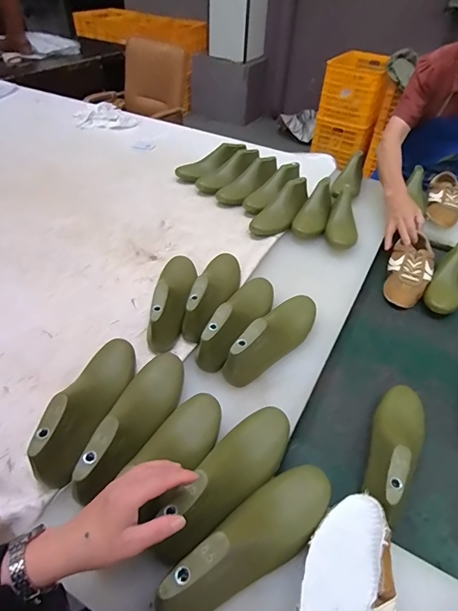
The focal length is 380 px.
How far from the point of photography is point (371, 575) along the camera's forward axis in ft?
1.336

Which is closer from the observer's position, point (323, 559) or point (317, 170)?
point (323, 559)

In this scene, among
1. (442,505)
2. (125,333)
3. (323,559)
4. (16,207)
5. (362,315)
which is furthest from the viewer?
(16,207)

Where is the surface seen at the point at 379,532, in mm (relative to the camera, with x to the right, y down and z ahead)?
(179, 270, 440)

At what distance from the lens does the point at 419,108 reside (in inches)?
44.81

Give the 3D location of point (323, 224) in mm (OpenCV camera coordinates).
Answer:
(261, -225, 1044)

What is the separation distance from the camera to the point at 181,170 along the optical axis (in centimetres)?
119.6

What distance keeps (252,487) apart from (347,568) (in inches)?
5.61

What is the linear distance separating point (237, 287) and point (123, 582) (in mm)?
537

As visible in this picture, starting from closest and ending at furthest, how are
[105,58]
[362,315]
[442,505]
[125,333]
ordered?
[442,505]
[125,333]
[362,315]
[105,58]

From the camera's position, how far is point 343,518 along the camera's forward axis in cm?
46.4

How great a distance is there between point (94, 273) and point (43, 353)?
0.248 m

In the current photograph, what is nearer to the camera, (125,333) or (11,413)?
(11,413)

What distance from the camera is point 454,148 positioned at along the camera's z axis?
1.253 meters

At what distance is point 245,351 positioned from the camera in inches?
24.23

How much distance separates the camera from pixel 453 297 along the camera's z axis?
871mm

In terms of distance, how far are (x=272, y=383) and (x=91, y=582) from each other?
386 millimetres

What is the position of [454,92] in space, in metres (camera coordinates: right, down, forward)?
(0.689, -0.650, 1.166)

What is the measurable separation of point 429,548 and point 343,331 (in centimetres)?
41.2

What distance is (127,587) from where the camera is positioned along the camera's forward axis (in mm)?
429

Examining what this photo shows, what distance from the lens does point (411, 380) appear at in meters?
0.745

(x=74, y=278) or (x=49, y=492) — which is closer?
(x=49, y=492)

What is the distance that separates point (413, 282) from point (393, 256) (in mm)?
104
